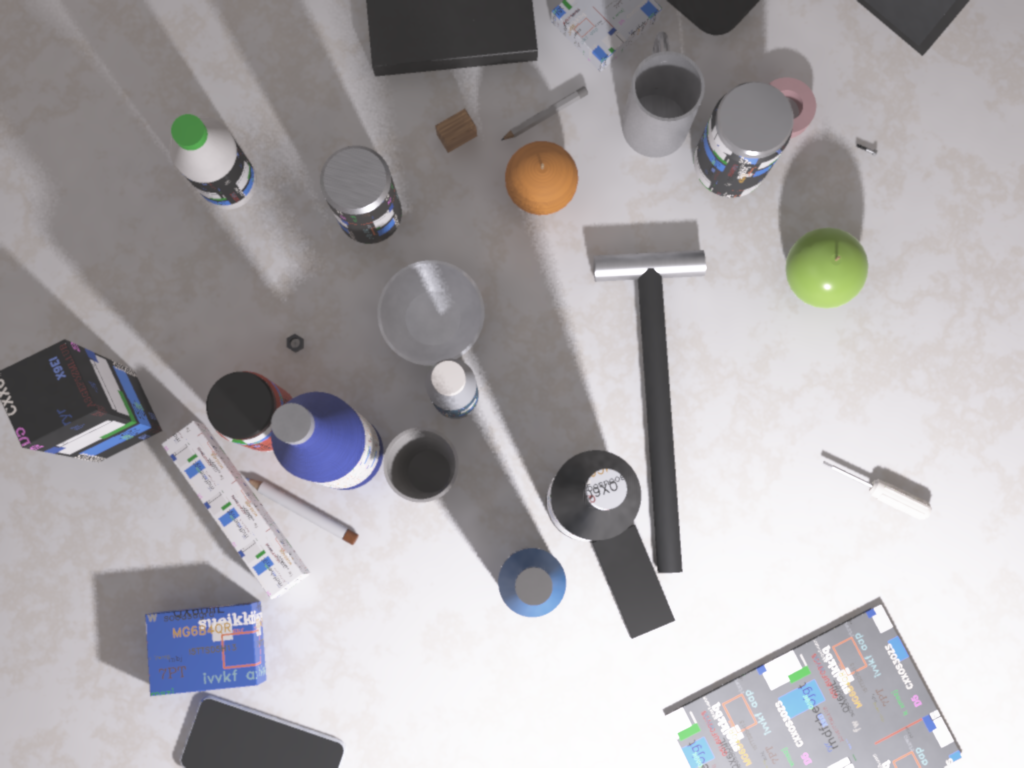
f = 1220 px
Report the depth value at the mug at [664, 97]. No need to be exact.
Looks like 126 centimeters.

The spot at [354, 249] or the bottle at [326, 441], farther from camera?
The more distant is the spot at [354, 249].

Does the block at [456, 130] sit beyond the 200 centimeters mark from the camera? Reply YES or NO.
NO.

